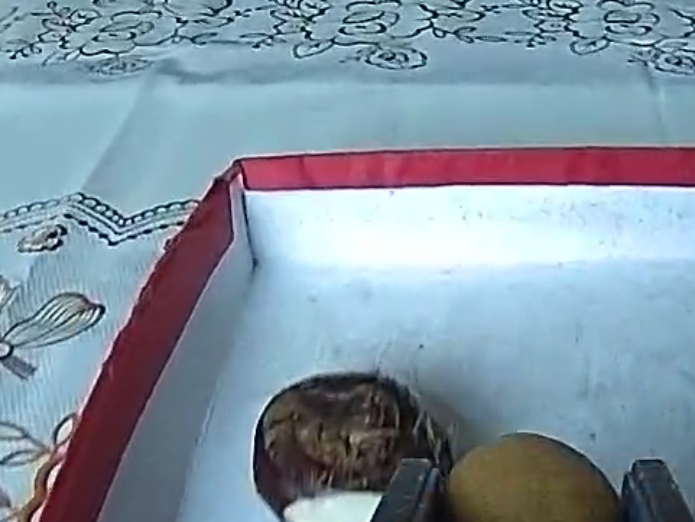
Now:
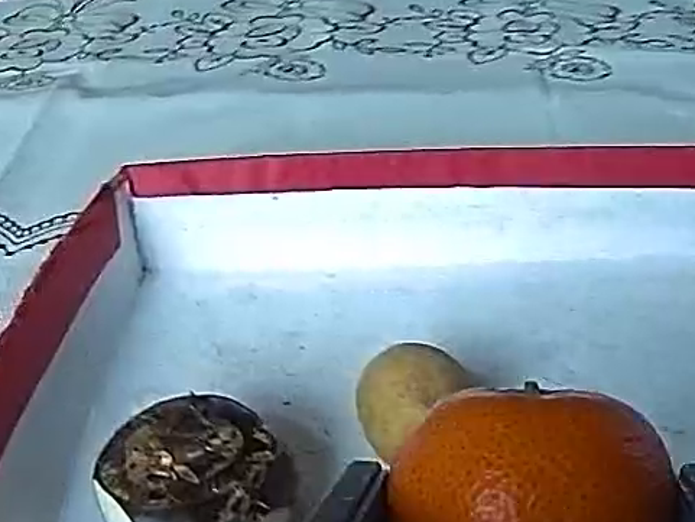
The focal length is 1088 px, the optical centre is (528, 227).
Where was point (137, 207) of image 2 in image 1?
[250, 200]
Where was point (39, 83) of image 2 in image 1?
[134, 67]
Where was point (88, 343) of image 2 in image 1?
[204, 339]
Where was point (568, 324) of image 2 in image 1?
[688, 326]
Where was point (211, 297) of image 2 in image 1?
[326, 292]
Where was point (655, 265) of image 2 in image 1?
out of view
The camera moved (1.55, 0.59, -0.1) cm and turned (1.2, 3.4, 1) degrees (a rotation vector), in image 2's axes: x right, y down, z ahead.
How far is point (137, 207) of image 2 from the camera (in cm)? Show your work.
Match in image 1: (250, 200)
Lens distortion: too large to triangulate
Depth ≈ 29.5 cm
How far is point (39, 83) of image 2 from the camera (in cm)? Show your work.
Match in image 1: (134, 67)
Lens distortion: too large to triangulate
Depth ≈ 43.9 cm
